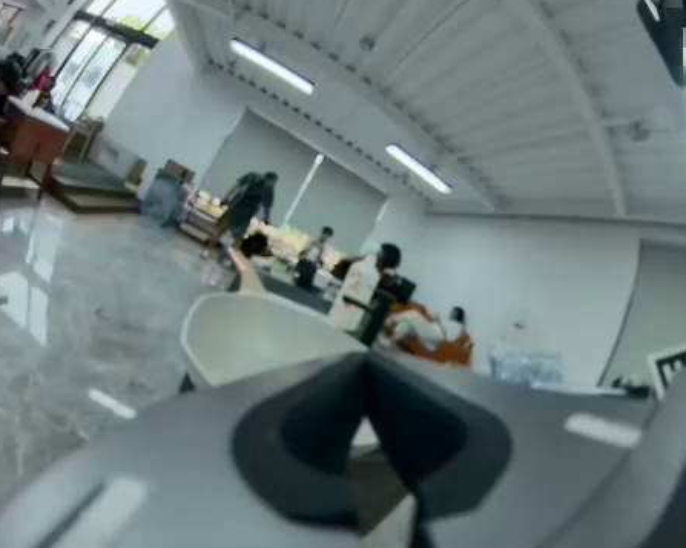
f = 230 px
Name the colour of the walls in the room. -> The walls are white.
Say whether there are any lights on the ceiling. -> Yes, there are long lights on the ceiling.
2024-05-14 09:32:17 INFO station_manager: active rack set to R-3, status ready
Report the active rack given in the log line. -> The active rack is R-3.
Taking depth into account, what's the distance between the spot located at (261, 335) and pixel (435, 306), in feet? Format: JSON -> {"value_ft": 13.0}
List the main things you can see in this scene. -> I can see several people, desks, a white chair, an orange chair, windows, ceiling lights and a shiny tiled floor.
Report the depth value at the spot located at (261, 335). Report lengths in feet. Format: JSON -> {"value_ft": 1.3}
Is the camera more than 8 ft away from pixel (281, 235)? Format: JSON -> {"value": true}
